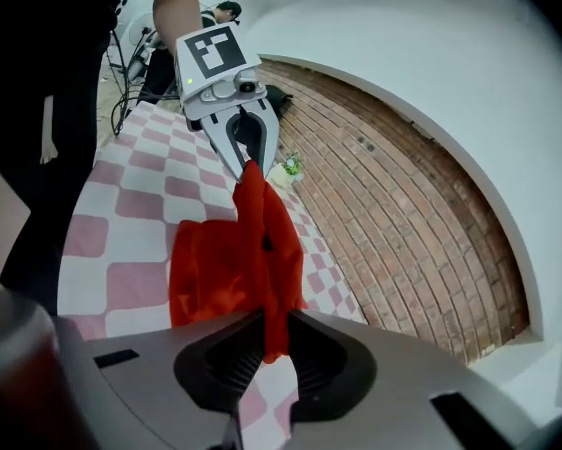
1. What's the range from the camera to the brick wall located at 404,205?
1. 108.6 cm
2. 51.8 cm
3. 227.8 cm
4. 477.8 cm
2. 51.8 cm
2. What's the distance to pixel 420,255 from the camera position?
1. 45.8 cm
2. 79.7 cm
1. 45.8 cm
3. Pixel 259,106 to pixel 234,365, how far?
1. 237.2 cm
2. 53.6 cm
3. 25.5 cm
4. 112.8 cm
3. 25.5 cm
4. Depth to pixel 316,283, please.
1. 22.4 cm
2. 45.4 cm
2. 45.4 cm
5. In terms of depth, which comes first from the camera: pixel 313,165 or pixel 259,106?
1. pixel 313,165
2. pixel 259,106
2. pixel 259,106
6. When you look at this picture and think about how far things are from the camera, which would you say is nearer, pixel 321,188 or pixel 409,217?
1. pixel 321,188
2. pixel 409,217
2. pixel 409,217
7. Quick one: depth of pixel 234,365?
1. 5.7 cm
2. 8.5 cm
1. 5.7 cm
